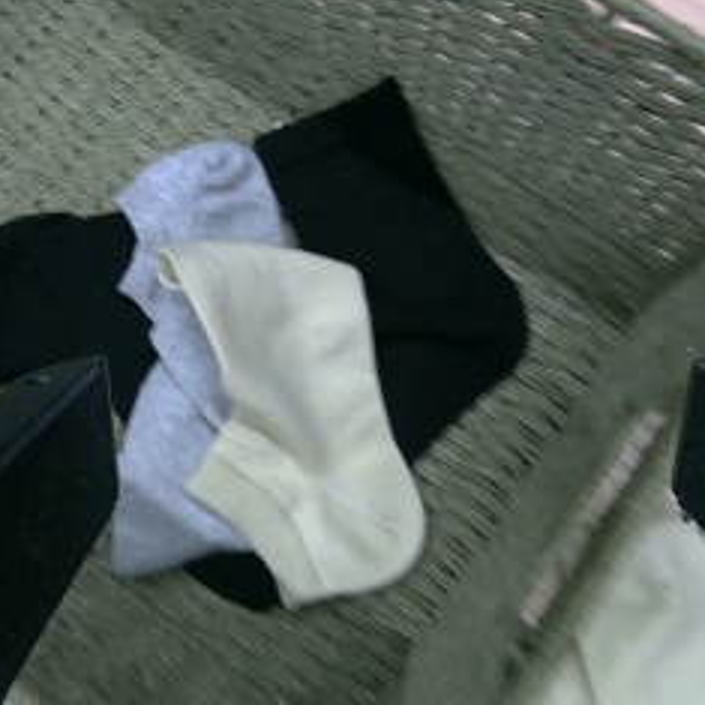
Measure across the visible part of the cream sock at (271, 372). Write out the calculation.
Actual span ≈ 14.4 cm
Endpoints: (237, 244), (332, 595)
Apparent span = √((332 − 237)² + (595 − 244)²) = 364 px
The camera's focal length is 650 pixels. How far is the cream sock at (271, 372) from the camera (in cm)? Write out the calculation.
Distance = focal length × actual span ÷ apparent span = 650 × 14.4 ÷ 364 = 25.7 cm
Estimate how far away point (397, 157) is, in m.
0.300
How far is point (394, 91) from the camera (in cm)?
29.8
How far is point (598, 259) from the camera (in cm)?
29.5
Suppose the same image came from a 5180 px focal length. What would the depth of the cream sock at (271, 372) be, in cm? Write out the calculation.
Distance = focal length × actual span ÷ apparent span = 5180 × 14.4 ÷ 364 = 204.9 cm
